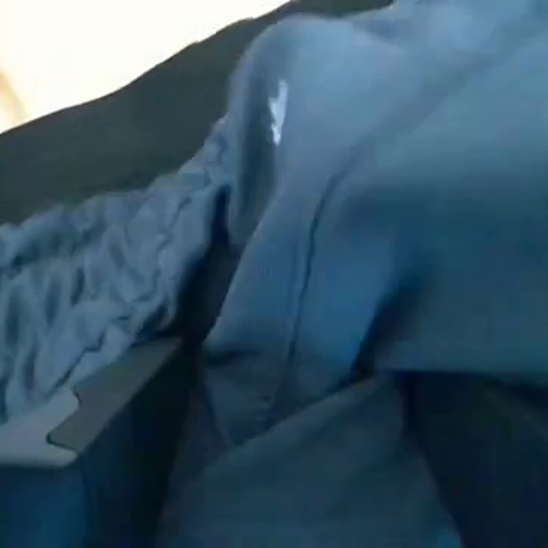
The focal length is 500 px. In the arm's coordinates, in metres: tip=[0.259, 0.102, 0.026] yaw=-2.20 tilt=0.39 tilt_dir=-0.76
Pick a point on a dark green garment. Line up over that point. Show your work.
Dark green garment: pixel (297, 379)
Going straight down, the gripper lands at: (300, 359)
Offset right in the picture ≈ -0.004 m
Offset up in the picture ≈ -0.002 m
Picture right, in the arm's axes = (cos(yaw), sin(yaw)) = (cos(-2.20), sin(-2.20)) = (-0.589, -0.808)
Picture up, in the arm's axes = (-sin(yaw), cos(yaw)) = (0.808, -0.589)
Move = offset right × picture right + offset up × picture up = -0.004 × (-0.589, -0.808) + (-0.002) × (0.808, -0.589) = (0.001, 0.004) m
Goal = tip + move = (0.259, 0.102) + (0.001, 0.004) = (0.260, 0.106) m
Length of the move = √(0.001² + 0.004²) = 0.004 m
Lined up already (within 0.02 m)? 0.004 < 0.02, so yes
